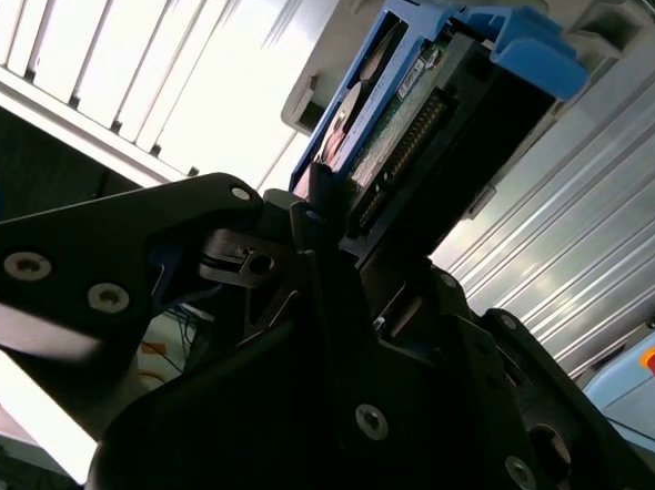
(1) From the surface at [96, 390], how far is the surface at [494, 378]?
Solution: They're about 7.2 cm apart.
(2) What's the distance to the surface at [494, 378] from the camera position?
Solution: It's roughly 8.6 cm from the lens.
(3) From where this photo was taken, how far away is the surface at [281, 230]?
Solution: 11.9 cm.
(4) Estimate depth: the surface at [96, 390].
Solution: Maybe 6.9 cm.
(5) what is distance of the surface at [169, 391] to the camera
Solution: About 6.4 cm from the camera.
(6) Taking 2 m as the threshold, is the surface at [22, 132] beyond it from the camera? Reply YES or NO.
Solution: NO.
